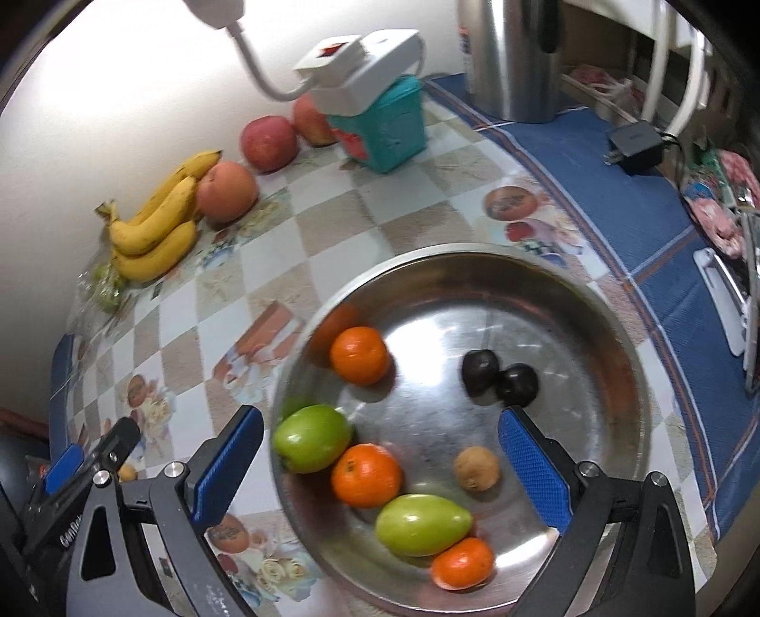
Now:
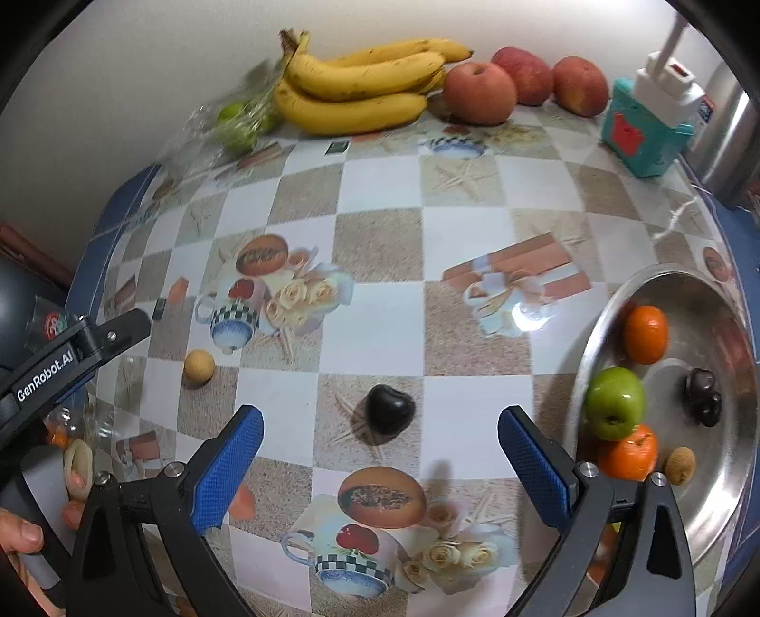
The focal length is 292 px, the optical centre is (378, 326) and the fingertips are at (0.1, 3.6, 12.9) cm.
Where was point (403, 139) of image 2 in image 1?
[189, 264]
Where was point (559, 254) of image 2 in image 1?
[282, 316]
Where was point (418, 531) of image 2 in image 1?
[252, 553]
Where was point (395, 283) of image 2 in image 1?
[192, 389]
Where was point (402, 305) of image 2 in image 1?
[197, 402]
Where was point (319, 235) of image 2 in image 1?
[156, 368]
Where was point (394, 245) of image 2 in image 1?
[188, 361]
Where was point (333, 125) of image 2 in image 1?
[149, 272]
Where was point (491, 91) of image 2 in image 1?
[221, 193]
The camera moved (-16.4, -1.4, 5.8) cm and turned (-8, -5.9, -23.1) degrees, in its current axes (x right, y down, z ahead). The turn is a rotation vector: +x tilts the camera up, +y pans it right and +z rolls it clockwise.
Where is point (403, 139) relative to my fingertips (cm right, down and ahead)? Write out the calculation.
In image 1: (189, 264)
Lens distortion: too large to triangulate
Estimated depth ~ 23.0 cm
Right of the camera ~ 2.3 cm
Down from the camera ~ -17.4 cm
From the fingertips = (right, down, depth) - fingertips = (2.3, -17.4, 23.0) - (0.1, 3.6, 12.9) = (2.2, -21.0, 10.1) cm
Between the fingers? no
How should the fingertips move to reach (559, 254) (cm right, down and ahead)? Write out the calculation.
In image 1: (282, 316)
Lens distortion: too large to triangulate
Estimated depth ~ 16.9 cm
Right of the camera ~ 12.5 cm
Down from the camera ~ -5.0 cm
From the fingertips = (right, down, depth) - fingertips = (12.5, -5.0, 16.9) - (0.1, 3.6, 12.9) = (12.4, -8.6, 4.0) cm
Between the fingers? no
